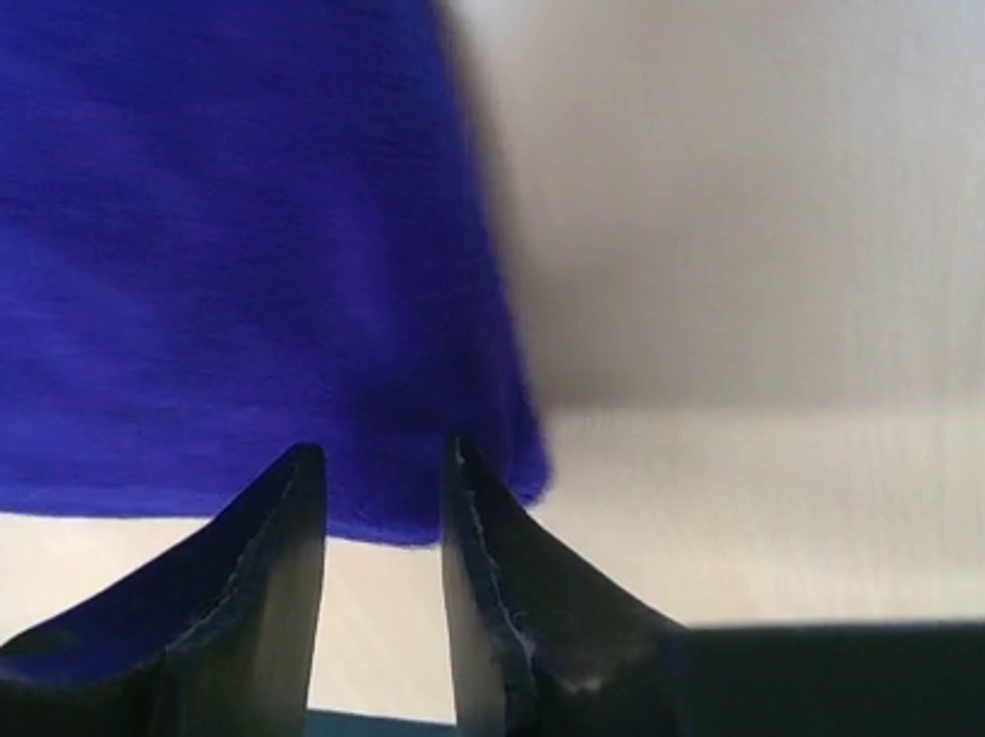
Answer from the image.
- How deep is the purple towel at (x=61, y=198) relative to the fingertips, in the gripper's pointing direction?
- Approx. 3.4 centimeters.
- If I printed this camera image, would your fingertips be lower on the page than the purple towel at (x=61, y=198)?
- Yes.
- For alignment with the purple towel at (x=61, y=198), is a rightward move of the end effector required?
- no
